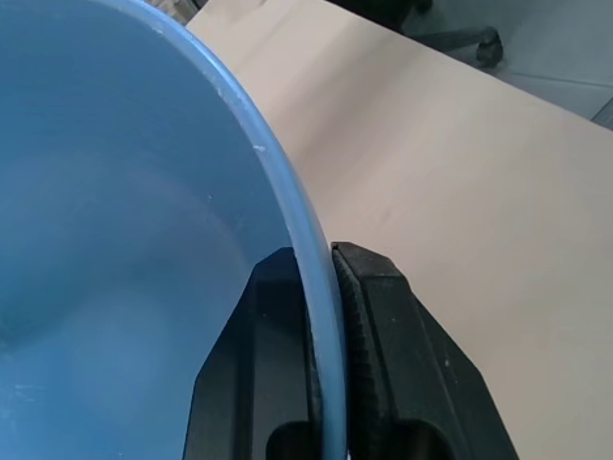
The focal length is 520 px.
### From where this photo was taken, how far away is pixel [58, 337]? Use centimetres.
13

### From where this photo was taken, how far away is pixel [107, 314]? Use centimetres.
12

### From where this photo was taken, how far away is pixel [471, 72]? Use centimetres.
30

### From where this photo was taken, how far away is pixel [345, 60]? Use centimetres.
37

### From where this photo was taken, how far away is pixel [411, 294]? Use centimetres.
7

